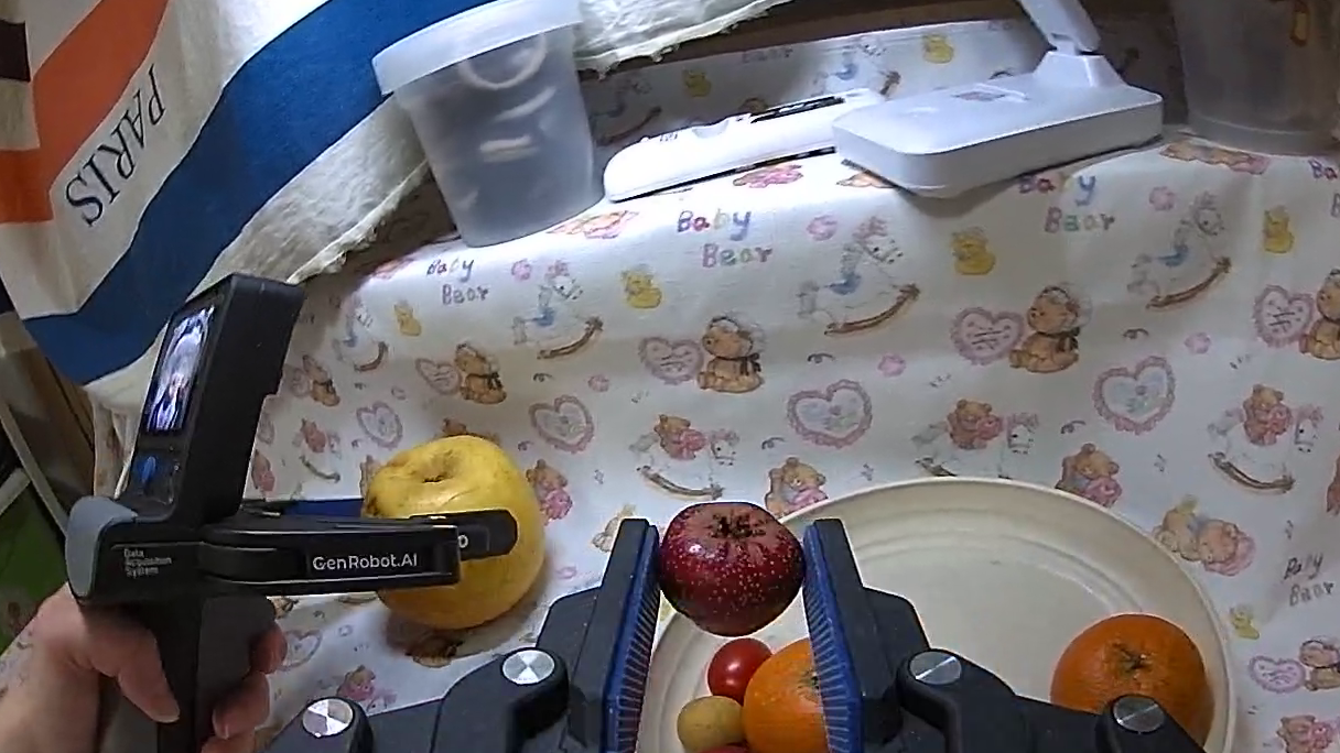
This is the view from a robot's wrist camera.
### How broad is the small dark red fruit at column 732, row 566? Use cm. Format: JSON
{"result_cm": 2.5}

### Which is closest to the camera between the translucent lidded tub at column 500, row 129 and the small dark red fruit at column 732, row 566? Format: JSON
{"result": "small dark red fruit"}

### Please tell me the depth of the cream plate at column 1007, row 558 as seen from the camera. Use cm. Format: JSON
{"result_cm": 24.3}

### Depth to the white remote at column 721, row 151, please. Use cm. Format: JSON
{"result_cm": 29.7}

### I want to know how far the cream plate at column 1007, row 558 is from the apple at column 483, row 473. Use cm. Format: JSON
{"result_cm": 22.0}

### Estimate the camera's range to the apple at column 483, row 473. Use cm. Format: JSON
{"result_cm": 27.6}

